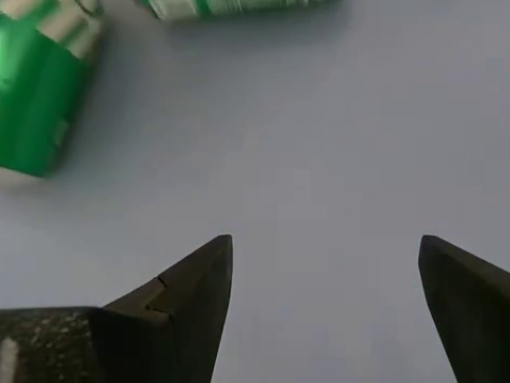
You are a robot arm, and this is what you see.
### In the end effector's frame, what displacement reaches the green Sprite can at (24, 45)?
left by 152mm, up by 65mm, forward by 97mm

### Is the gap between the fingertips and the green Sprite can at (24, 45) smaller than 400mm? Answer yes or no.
yes

